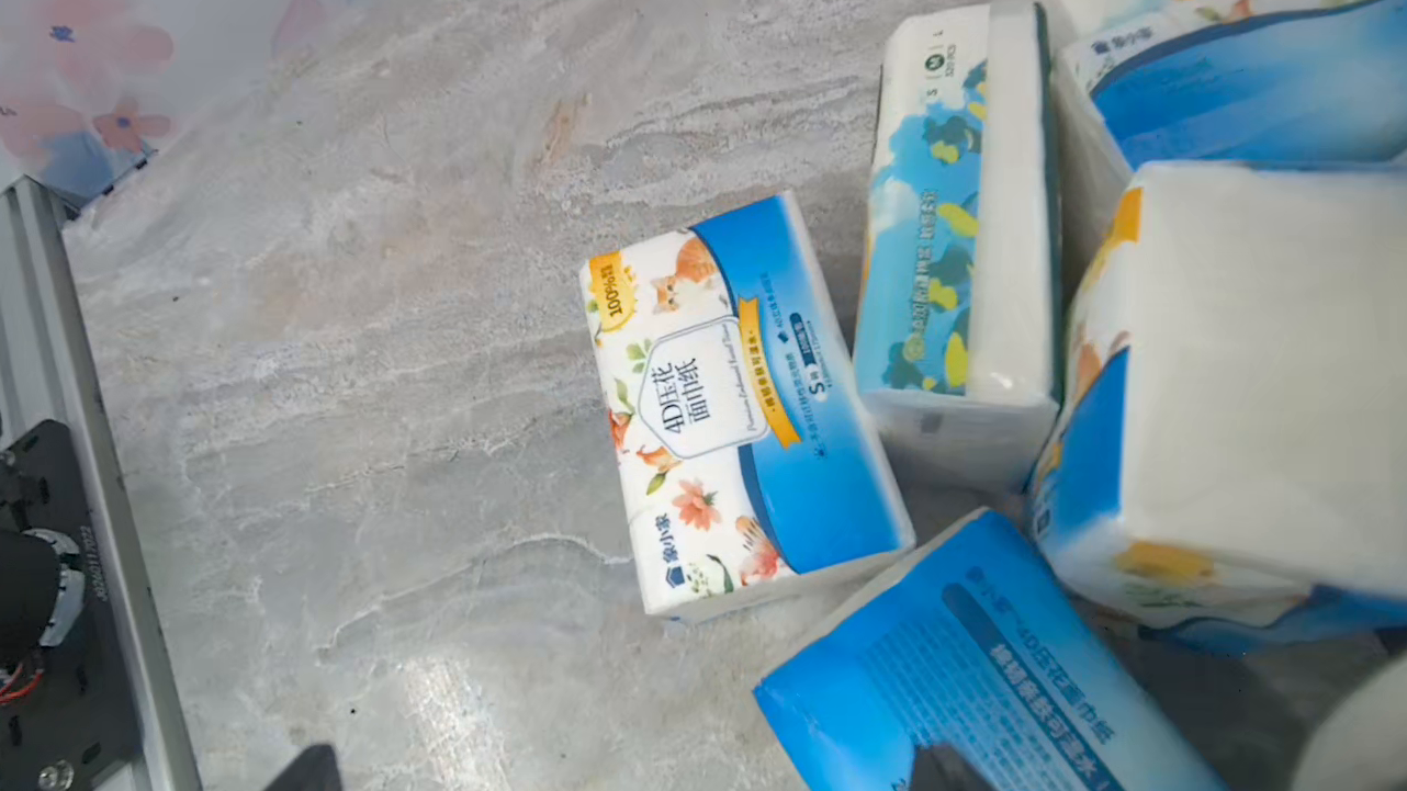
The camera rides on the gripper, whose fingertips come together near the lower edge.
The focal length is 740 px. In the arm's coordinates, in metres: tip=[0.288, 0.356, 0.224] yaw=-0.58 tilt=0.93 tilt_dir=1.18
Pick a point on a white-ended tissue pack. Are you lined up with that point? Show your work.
White-ended tissue pack: pixel (954, 315)
Going straight down, the gripper lands at: (778, 758)
Offset right in the picture ≈ 0.070 m
Offset up in the picture ≈ 0.119 m
Picture right, in the arm's axes = (cos(yaw), sin(yaw)) = (cos(-0.58), sin(-0.58)) = (0.836, -0.548)
Picture up, in the arm's axes = (-sin(yaw), cos(yaw)) = (0.548, 0.836)
Move = offset right × picture right + offset up × picture up = 0.070 × (0.836, -0.548) + 0.119 × (0.548, 0.836) = (0.124, 0.061) m
Goal = tip + move = (0.288, 0.356) + (0.124, 0.061) = (0.412, 0.417) m
Distance to move = √(0.124² + 0.061²) = 0.138 m
Lined up (within 0.02 m)? 0.138 ≥ 0.02, so no
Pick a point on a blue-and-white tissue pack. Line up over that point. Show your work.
Blue-and-white tissue pack: pixel (961, 657)
Going straight down, the gripper lands at: (778, 758)
Offset right in the picture ≈ 0.061 m
Offset up in the picture ≈ 0.027 m
Picture right, in the arm's axes = (cos(yaw), sin(yaw)) = (cos(-0.58), sin(-0.58)) = (0.836, -0.548)
Picture up, in the arm's axes = (-sin(yaw), cos(yaw)) = (0.548, 0.836)
Move = offset right × picture right + offset up × picture up = 0.061 × (0.836, -0.548) + 0.027 × (0.548, 0.836) = (0.066, -0.011) m
Goal = tip + move = (0.288, 0.356) + (0.066, -0.011) = (0.354, 0.345) m
Distance to move = √(0.066² + (-0.011)²) = 0.067 m
Already lined up (within 0.02 m)? 0.067 ≥ 0.02, so no
